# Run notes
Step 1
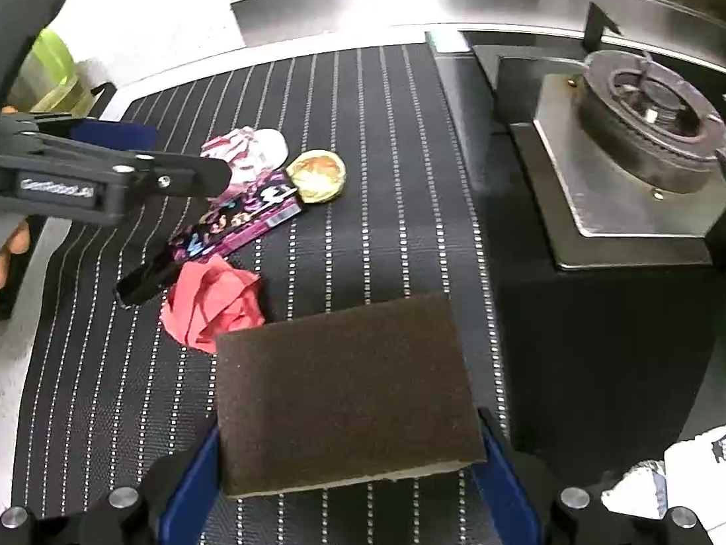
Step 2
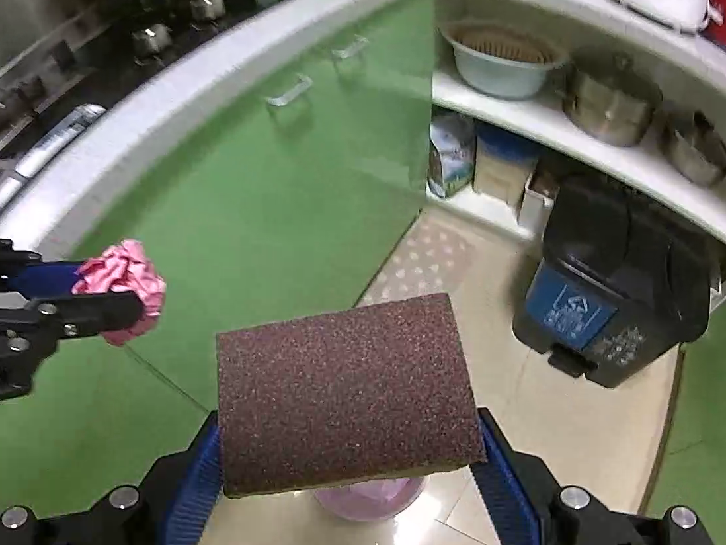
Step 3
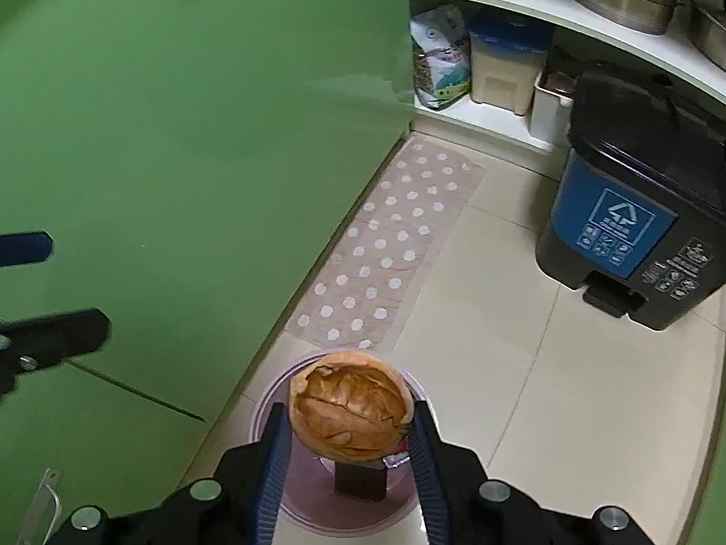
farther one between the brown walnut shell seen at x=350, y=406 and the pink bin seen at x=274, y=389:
The pink bin
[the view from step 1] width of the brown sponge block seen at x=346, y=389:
47 mm
